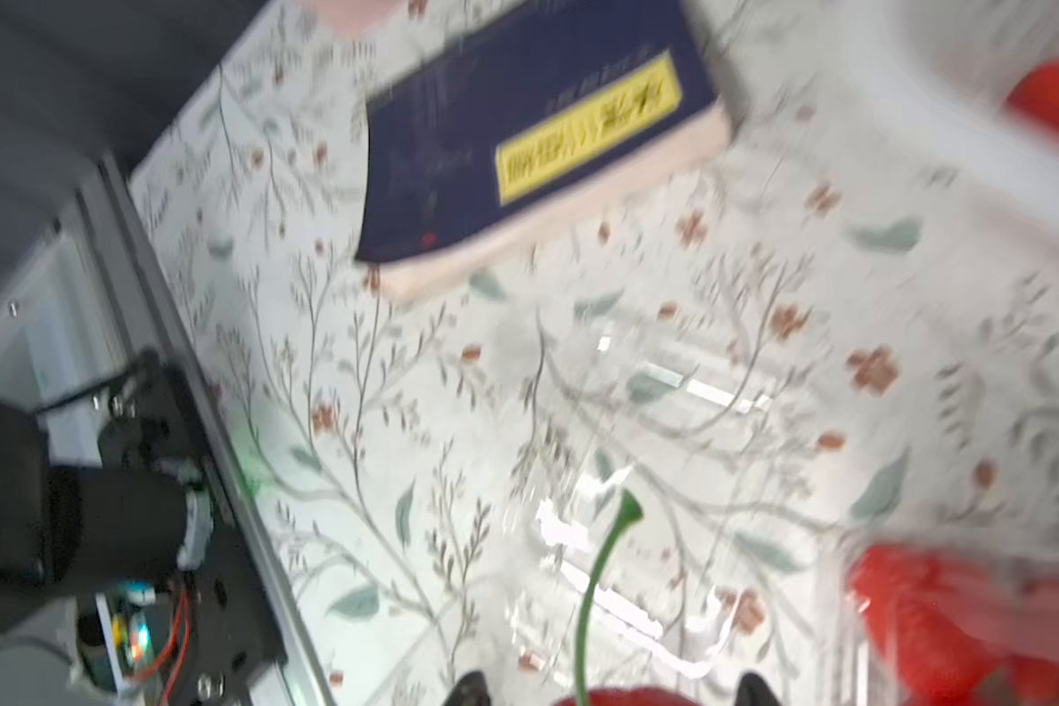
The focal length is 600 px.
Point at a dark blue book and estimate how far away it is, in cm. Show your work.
Position in the image: (565, 107)
Endpoints: (366, 193), (691, 33)
Size in pixels = sqrt((691 - 366)^2 + (193 - 33)^2) = 362 px
True size ≈ 18.0 cm
Depth = focal length * true size / size in pixels = 600 * 18.0 / 362 = 29.8 cm
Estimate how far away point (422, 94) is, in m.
0.331
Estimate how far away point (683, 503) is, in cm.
23.8
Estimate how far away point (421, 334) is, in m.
0.307
